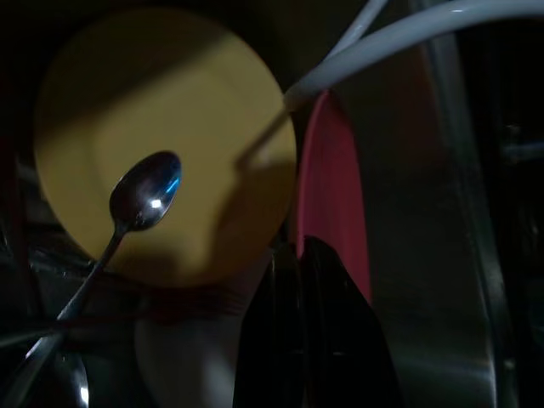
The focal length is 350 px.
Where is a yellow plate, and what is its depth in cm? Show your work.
Location: (161, 135)
Opposite edges: (34, 147), (295, 147)
Size in pixels = 295 - 34 = 261 px
Physical size ~ 16.8 cm
Distance from the camera = focal length * physical size / size in pixels = 350 * 16.8 / 261 = 22.5 cm
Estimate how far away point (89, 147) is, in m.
0.218
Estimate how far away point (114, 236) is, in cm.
21.5
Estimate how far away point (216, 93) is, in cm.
24.8
